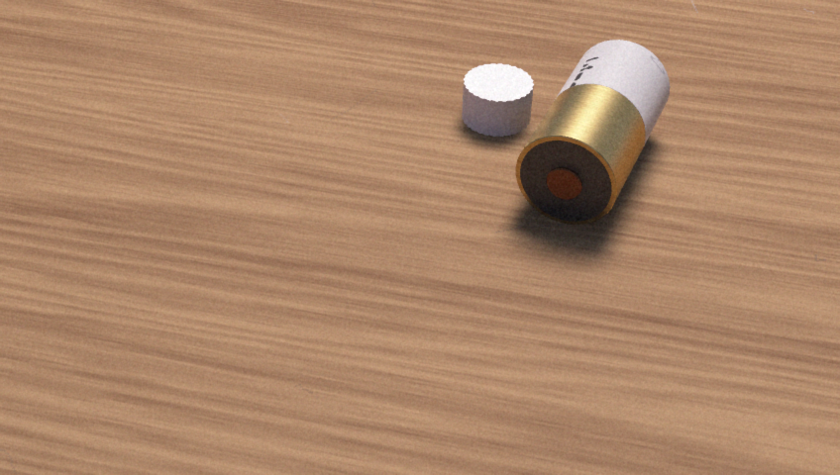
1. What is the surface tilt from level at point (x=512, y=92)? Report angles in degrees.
around 0 deg
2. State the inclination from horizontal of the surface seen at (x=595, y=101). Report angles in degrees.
around 3 deg
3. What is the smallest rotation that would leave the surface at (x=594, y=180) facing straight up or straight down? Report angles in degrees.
around 90 deg
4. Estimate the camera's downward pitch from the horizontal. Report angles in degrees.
around 39 deg
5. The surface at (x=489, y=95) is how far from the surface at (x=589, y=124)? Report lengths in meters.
around 0.043 m
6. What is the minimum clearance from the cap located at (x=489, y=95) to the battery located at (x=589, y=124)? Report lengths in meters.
around 0.009 m
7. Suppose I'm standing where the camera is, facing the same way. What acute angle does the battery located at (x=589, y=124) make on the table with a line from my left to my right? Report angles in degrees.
around 67 deg
